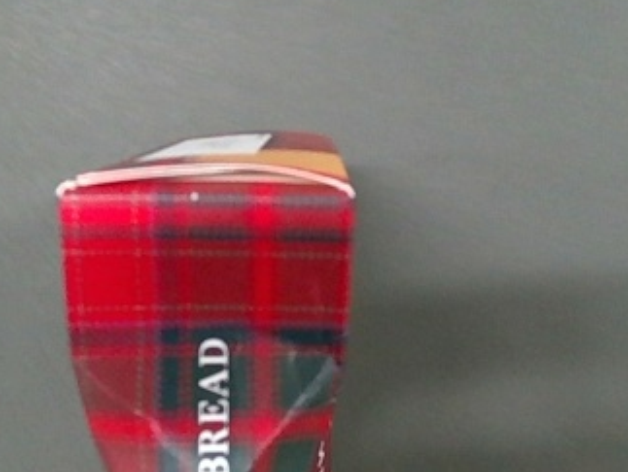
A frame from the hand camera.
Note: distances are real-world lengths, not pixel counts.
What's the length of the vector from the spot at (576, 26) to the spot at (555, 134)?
About 3 cm.
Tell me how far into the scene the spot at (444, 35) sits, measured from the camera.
About 24 cm.
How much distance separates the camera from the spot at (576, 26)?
About 25 cm.
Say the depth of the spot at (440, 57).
About 24 cm.
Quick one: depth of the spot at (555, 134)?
About 25 cm.
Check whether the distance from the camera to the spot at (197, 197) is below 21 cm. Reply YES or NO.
YES.
